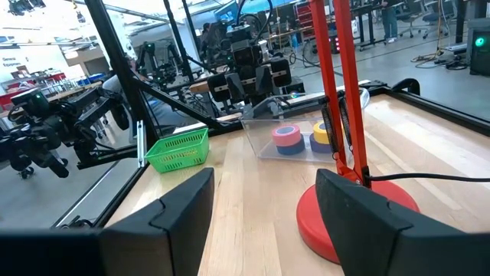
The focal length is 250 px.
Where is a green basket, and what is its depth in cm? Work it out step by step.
Position in the image: (179, 152)
Opposite edges: (147, 159), (208, 144)
Size in pixels = √((208 - 147)² + (159 - 144)²) = 63 px
Actual size ≈ 15.4 cm
Distance from the camera = focal length · actual size / size in pixels = 250 · 15.4 / 63 = 61.1 cm
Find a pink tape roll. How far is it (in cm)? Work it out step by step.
Position in the image: (286, 134)
Opposite edges: (272, 135), (301, 135)
Size in pixels = 301 - 272 = 29 px
Actual size ≈ 5.8 cm
Distance from the camera = focal length · actual size / size in pixels = 250 · 5.8 / 29 = 50.0 cm
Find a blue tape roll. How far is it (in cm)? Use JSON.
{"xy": [293, 149], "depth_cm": 49.5}
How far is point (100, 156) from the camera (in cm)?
83.4
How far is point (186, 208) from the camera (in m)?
0.07
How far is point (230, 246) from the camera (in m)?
0.34
